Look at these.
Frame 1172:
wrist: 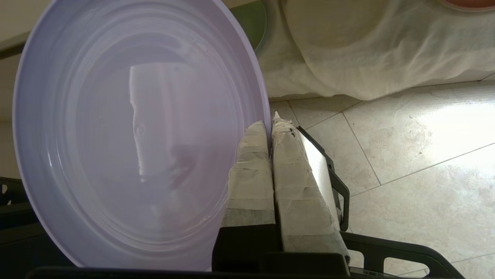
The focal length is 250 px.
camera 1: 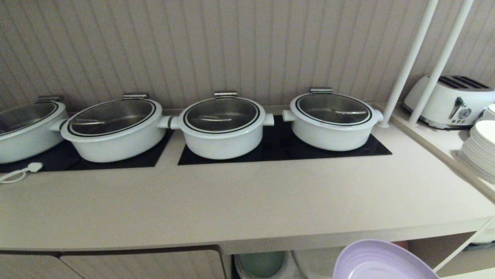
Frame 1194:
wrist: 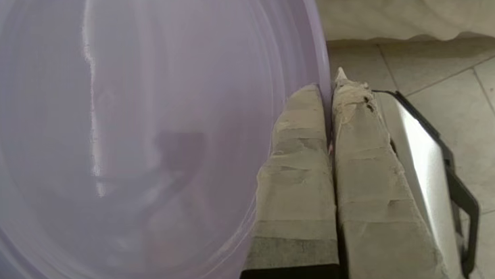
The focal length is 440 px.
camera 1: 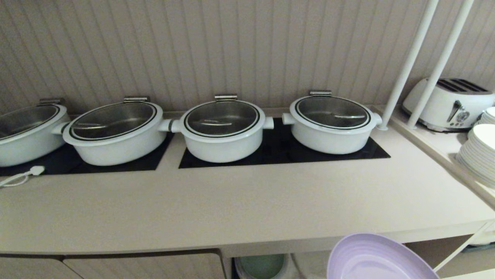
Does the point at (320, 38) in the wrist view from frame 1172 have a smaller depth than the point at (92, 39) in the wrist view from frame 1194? No.
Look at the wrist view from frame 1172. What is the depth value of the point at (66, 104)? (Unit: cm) 18.0 cm.
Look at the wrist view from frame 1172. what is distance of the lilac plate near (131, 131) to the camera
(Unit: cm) 18.4 cm.
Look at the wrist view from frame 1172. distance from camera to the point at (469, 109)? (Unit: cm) 85.5 cm.
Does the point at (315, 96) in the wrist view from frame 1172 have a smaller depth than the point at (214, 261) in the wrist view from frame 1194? No.
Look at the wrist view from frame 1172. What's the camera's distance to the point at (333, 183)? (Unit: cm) 82.2 cm.
